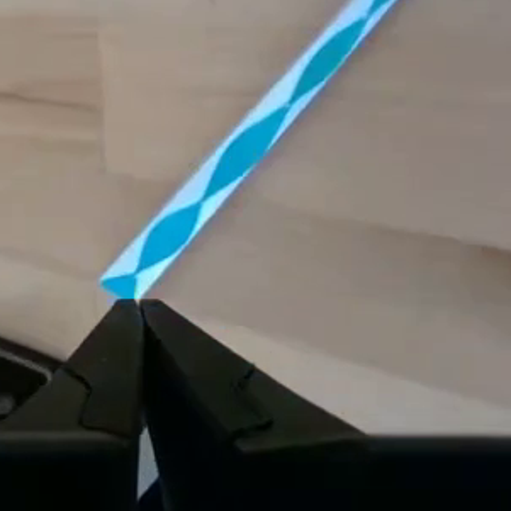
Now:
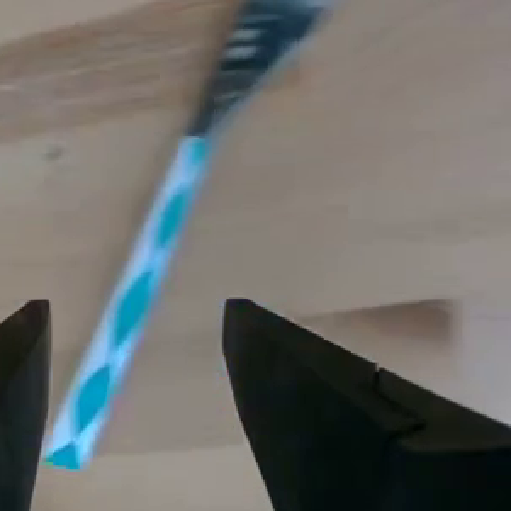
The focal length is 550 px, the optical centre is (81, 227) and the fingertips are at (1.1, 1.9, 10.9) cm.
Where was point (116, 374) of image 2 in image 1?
[201, 220]
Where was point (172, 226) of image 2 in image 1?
[327, 69]
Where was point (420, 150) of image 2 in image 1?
out of view
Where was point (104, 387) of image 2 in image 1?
[184, 230]
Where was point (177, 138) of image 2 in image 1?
out of view
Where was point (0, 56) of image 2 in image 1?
out of view
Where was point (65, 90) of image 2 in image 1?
out of view
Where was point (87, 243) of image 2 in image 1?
[225, 69]
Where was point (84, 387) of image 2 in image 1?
[158, 224]
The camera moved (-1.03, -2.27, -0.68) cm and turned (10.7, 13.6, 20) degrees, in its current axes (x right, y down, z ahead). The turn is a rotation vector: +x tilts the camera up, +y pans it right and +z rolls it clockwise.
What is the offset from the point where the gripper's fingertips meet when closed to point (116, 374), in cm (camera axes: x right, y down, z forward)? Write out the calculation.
In image 1: (201, 220)
Lens distortion: small
Corrected for the turn = (201, 220) rotated by (-10.7, -13.6, -20) degrees = (80, 303)
Disparity in y = 303 - 374 = -71 px
Pixels from centre = 303 - 227 = 76 px
Depth = (focal length · move down - pixels from centre · move ahead) / disparity = (550 · (-2.27) - 76 · (-0.68)) / (-71) = (-1248.5 - (-51.68)) / (-71) = -1196.82 / (-71) = 16.9 cm
Right of the camera = (x - centre x) · depth / focal length = (116 - 81) · 16.9 / 550 = 1.1 cm
Down from the camera = (y - centre y) · depth / focal length = (374 - 227) · 16.9 / 550 = 4.5 cm
Offset = (right, down, depth) - fingertips = (1.1, 4.5, 16.9) - (1.1, 1.9, 10.9) = (0.0, 2.6, 6.0) cm
Would closing now pinch that exact spot? no
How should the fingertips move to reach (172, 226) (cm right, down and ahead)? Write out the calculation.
In image 1: (327, 69)
Lens distortion: small
Corrected for the turn = (327, 69) rotated by (-10.7, -13.6, -20) degrees = (134, 135)
Disparity in y = 135 - 226 = -91 px
Pixels from centre = 135 - 227 = -92 px
Depth = (focal length · move down - pixels from centre · move ahead) / disparity = (550 · (-2.27) - (-92) · (-0.68)) / (-91) = (-1248.5 - 62.56) / (-91) = -1311.06 / (-91) = 14.4 cm
Right of the camera = (x - centre x) · depth / focal length = (172 - 81) · 14.4 / 550 = 2.4 cm
Down from the camera = (y - centre y) · depth / focal length = (226 - 227) · 14.4 / 550 = 0.0 cm
Offset = (right, down, depth) - fingertips = (2.4, 0.0, 14.4) - (1.1, 1.9, 10.9) = (1.3, -1.9, 3.5) cm
Would closing now pinch that exact spot? no
